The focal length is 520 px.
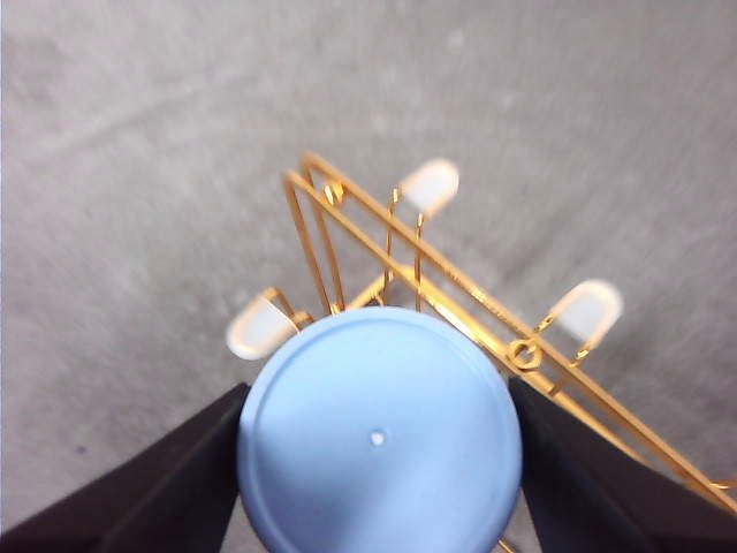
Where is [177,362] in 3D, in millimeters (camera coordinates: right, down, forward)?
(-135, 59, 351)

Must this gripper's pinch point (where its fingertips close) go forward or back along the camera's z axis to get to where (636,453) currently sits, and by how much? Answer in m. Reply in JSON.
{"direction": "forward", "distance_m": 0.182}

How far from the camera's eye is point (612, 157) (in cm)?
39.5

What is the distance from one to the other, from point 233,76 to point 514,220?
0.910 ft

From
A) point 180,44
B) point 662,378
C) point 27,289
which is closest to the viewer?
point 662,378

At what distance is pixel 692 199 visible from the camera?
14.72 inches

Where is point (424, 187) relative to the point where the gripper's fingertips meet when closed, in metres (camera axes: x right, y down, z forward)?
(0.019, -0.067, 0.100)

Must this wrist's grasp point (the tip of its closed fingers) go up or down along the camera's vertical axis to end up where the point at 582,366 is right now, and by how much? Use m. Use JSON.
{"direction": "down", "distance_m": 0.029}

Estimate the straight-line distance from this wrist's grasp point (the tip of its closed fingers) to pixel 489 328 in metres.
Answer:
0.23

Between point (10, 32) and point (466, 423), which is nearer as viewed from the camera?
point (466, 423)

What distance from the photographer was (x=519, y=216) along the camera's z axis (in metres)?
0.38

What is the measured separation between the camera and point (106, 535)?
6.8 centimetres

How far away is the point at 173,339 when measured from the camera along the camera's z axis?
0.36 m

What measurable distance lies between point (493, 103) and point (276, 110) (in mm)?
181

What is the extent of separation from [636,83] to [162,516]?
0.46 meters

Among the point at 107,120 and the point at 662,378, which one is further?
the point at 107,120

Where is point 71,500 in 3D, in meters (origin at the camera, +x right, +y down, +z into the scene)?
(-0.045, 0.033, 0.076)

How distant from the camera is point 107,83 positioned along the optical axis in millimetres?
469

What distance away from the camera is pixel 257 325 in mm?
203

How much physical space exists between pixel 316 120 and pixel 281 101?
0.125ft

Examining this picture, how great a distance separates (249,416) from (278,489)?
0.050 ft

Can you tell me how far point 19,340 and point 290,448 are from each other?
35.4cm

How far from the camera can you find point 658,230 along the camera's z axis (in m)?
0.37

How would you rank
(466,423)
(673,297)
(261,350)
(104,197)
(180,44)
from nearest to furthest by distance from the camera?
(466,423)
(261,350)
(673,297)
(104,197)
(180,44)

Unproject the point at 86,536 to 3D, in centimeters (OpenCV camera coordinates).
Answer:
(-3.8, 3.4, 6.8)

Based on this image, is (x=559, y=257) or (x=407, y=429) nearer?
(x=407, y=429)

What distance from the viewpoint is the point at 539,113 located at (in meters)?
0.42
